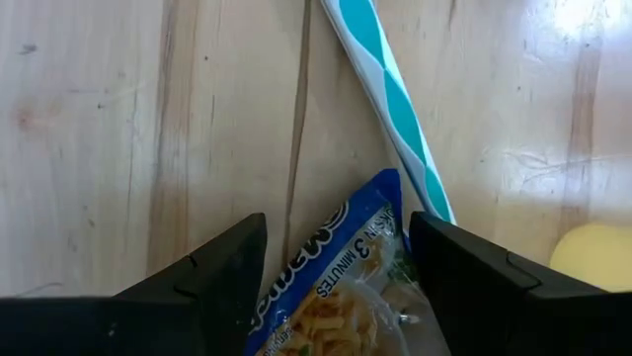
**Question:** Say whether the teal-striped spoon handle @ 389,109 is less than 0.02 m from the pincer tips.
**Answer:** no

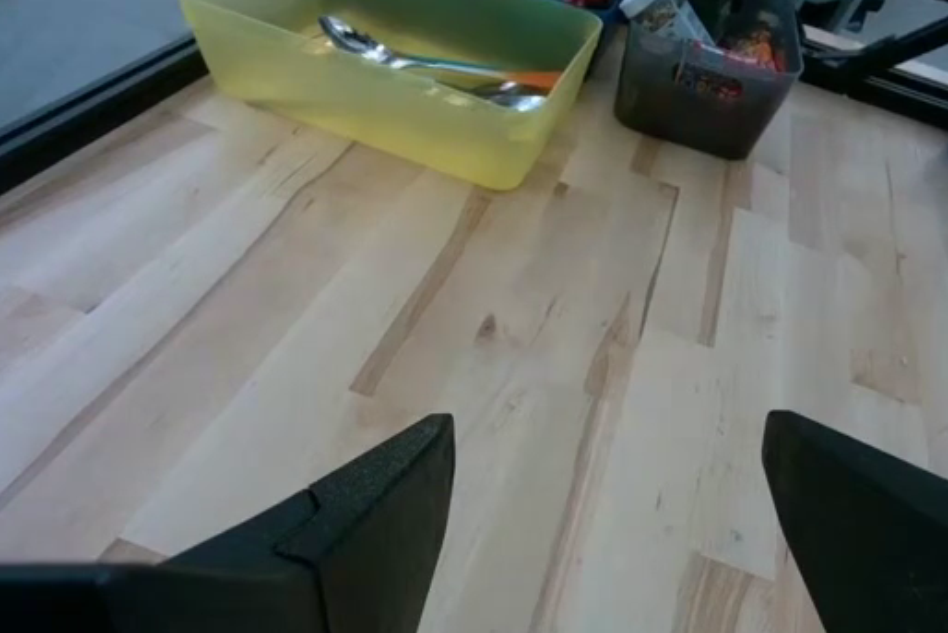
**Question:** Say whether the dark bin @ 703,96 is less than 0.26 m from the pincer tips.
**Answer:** no

